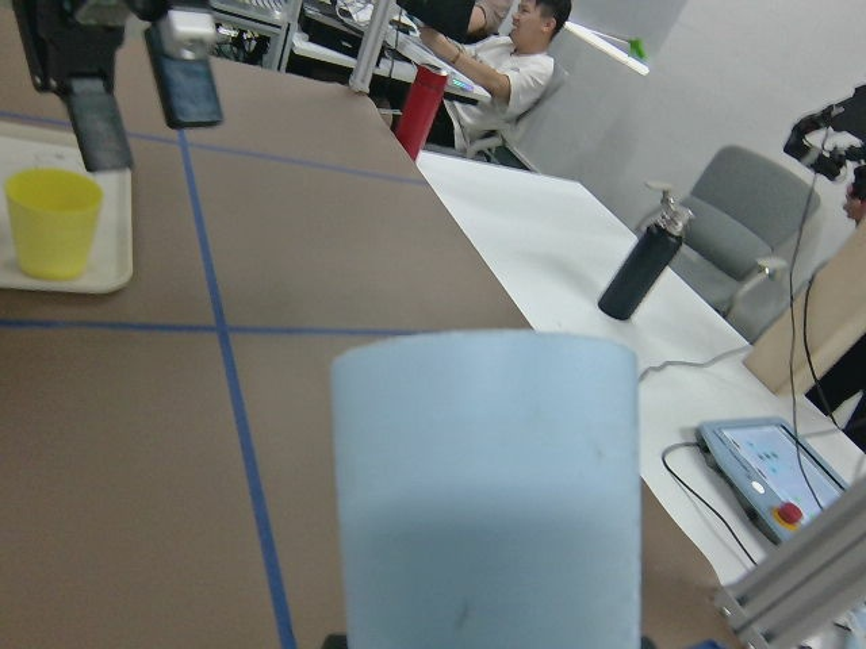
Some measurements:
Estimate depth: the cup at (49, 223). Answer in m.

0.527

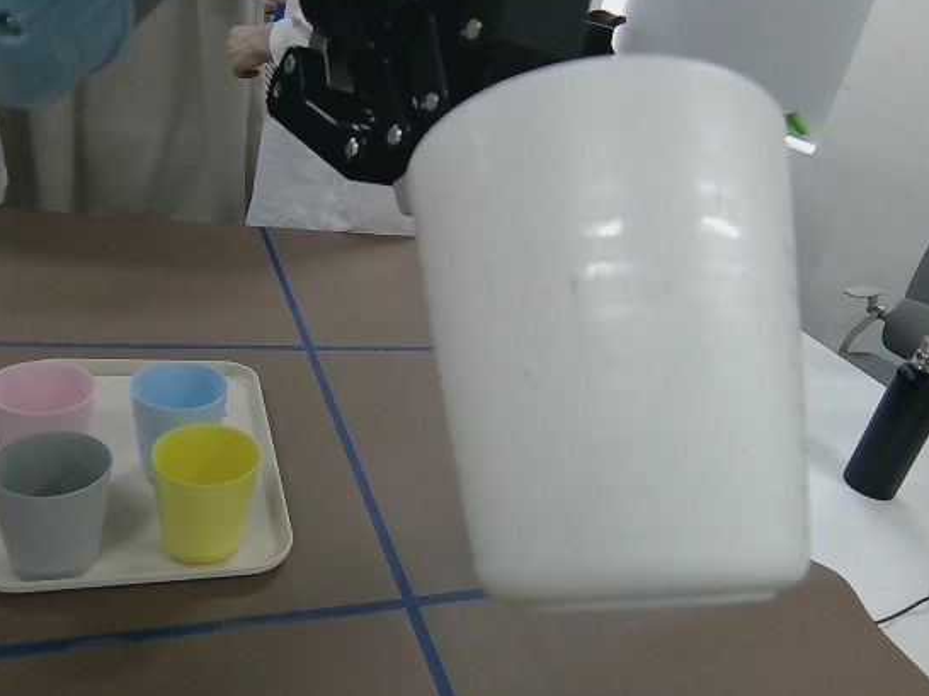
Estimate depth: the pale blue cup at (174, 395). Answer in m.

0.663

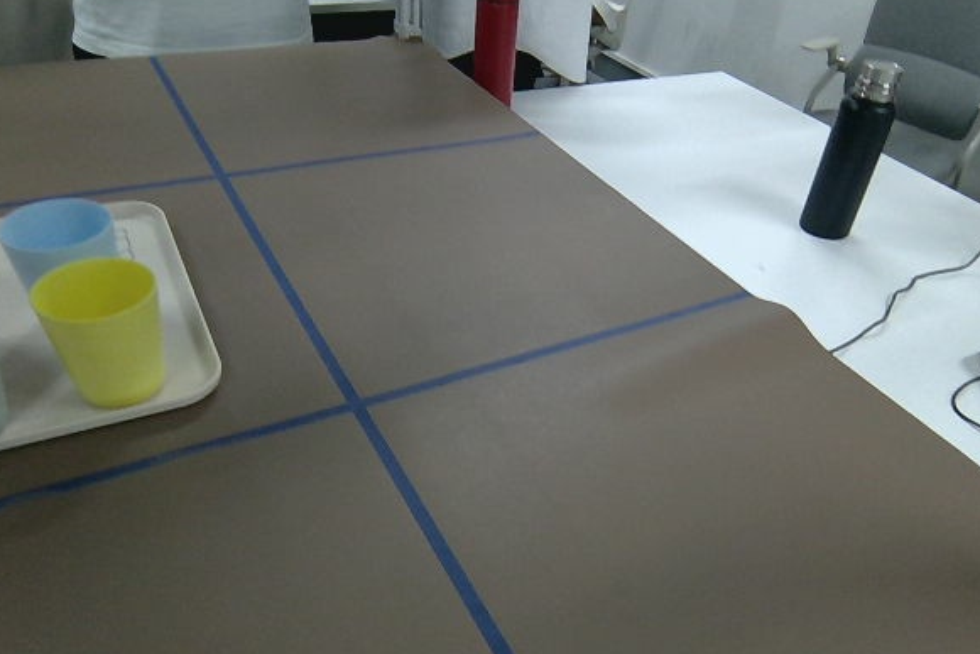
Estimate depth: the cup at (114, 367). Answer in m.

0.521

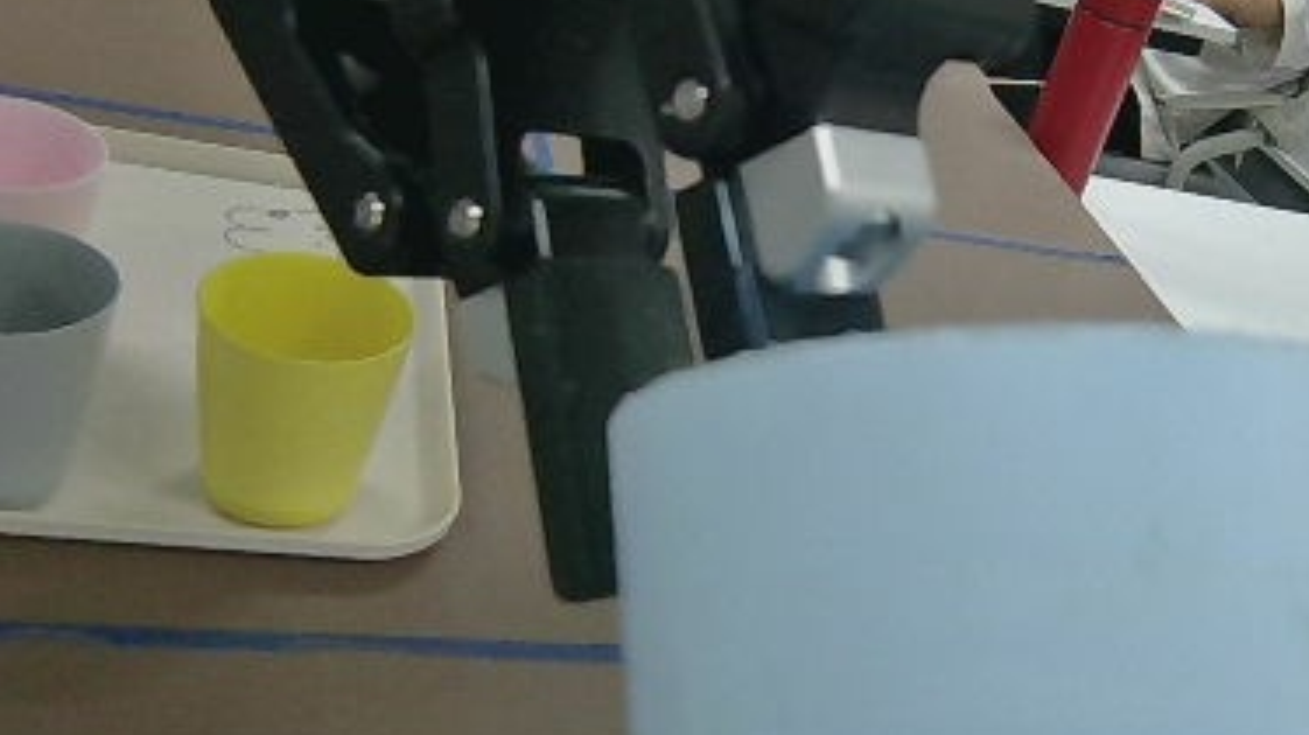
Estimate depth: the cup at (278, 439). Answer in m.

0.577

